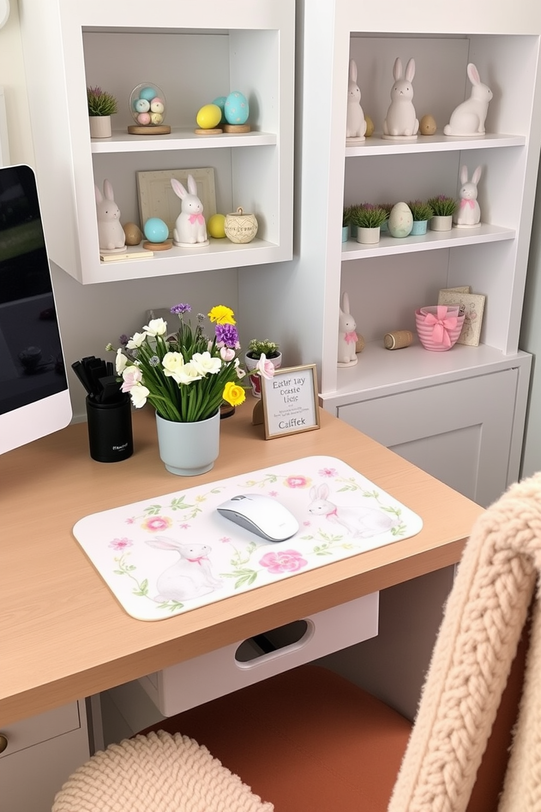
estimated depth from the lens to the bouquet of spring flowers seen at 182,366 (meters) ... 1.82
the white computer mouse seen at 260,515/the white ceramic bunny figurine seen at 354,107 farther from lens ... white ceramic bunny figurine
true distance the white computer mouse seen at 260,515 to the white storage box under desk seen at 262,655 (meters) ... 0.19
